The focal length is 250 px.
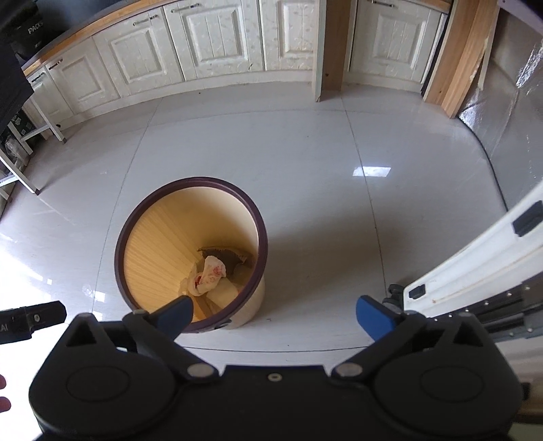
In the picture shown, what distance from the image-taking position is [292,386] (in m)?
0.052

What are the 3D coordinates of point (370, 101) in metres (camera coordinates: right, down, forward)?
(0.366, -0.535, 0.853)

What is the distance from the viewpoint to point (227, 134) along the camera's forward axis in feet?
2.609

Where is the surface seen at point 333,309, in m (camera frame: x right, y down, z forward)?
(0.125, 0.164, 0.540)

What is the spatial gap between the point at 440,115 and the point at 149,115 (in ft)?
4.101

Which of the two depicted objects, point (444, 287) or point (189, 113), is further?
point (189, 113)

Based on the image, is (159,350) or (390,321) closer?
(159,350)

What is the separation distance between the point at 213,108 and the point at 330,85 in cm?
46.6

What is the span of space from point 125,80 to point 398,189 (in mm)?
1180

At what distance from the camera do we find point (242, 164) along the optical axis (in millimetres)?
731

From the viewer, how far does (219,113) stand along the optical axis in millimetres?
851

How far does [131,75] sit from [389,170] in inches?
43.36

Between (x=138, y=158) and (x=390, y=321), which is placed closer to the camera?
(x=390, y=321)

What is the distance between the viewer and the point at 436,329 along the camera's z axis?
2.87 inches

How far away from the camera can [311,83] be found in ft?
2.981

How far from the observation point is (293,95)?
87.6cm

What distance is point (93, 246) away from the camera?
2.107ft

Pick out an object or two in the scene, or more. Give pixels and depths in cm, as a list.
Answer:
- dark brown scrap (224, 254): 54.7 cm
